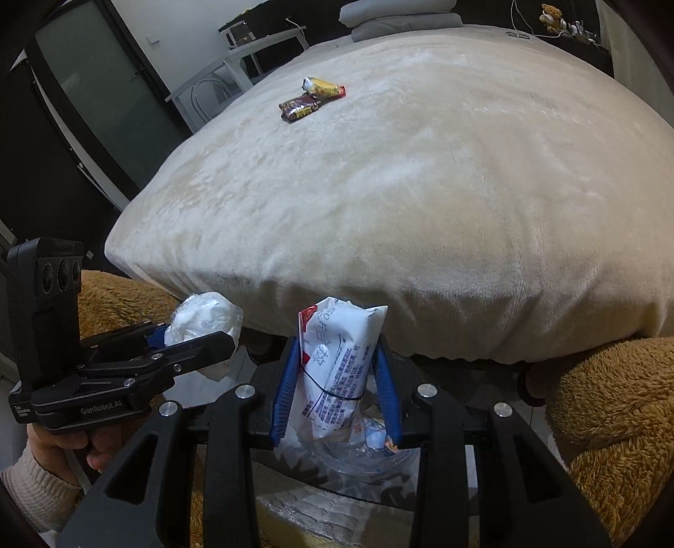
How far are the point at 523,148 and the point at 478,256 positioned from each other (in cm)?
13.6

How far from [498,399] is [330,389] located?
0.540 meters

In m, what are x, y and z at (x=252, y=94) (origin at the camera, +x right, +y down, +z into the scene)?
(-0.275, -0.627, 0.681)

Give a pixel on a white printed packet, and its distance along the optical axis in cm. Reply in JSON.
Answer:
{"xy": [332, 371], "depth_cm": 10.1}

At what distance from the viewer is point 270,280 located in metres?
0.226

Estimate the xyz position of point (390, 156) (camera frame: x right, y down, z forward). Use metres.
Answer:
(0.053, -0.116, 0.220)

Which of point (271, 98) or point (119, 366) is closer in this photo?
point (119, 366)

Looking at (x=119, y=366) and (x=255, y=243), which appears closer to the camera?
(x=119, y=366)

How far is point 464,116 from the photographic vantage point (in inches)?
8.43

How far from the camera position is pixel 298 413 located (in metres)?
0.110

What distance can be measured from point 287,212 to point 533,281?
0.212 meters

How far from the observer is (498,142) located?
18.1cm

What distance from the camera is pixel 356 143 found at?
0.798ft

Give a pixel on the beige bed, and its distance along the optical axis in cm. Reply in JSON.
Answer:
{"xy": [421, 177], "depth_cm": 19.1}

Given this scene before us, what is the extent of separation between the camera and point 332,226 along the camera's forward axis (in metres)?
0.203

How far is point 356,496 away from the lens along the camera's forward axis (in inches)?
16.76

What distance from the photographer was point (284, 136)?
323 mm

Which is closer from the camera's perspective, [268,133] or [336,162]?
[336,162]

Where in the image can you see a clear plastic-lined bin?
(366, 459)

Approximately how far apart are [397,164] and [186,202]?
30.9 centimetres
